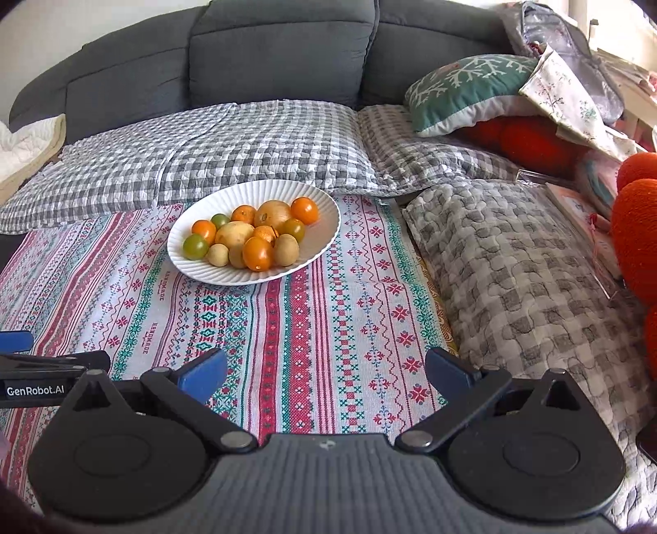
1. What's the 3D distance point x=222, y=237 to point x=355, y=461, in millimeters?
322
2. I want to know how far point x=354, y=399 is from the camera. (Unit: millimeters)
236
3. Under 150 mm from the camera, point x=191, y=418?
yes
4. Figure out whether point x=387, y=351 or point x=428, y=495 is nearer the camera.
point x=428, y=495
5. What distance is point x=222, y=237 from the camera at, in millimeters?
336
6. 27 mm: is point x=355, y=461 farther than that from the camera?
yes
